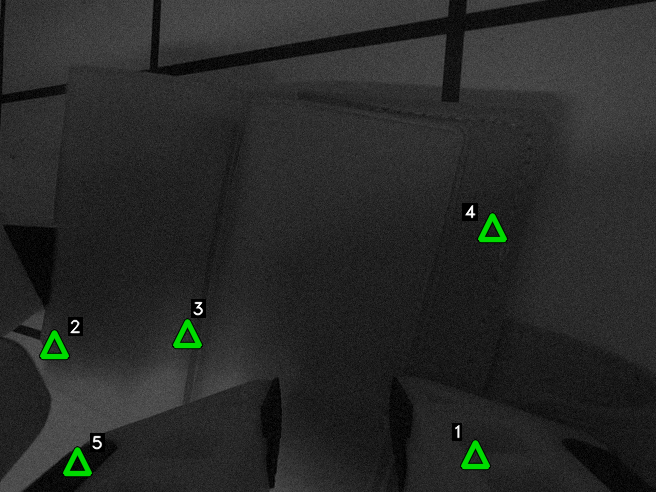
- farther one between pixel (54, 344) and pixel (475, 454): pixel (54, 344)
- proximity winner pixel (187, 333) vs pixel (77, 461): pixel (77, 461)
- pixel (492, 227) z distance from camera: 8.2 cm
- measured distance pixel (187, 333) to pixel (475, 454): 8.5 cm
